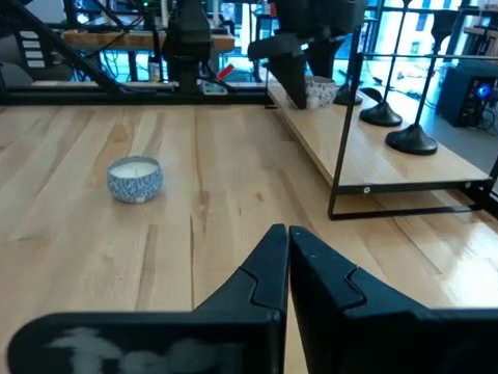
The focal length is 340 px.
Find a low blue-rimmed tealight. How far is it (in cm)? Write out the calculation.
Location: (134, 171)
Edges: (108, 182), (162, 176)
Apparent size = √((162 - 108)² + (182 - 176)²) = 54 px
Physical size ≈ 5.9 cm
Distance from the camera = focal length × physical size / apparent size = 340 × 5.9 / 54 = 37.1 cm
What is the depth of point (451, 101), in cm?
320.5
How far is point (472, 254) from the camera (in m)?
0.348
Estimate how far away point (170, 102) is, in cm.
71.0
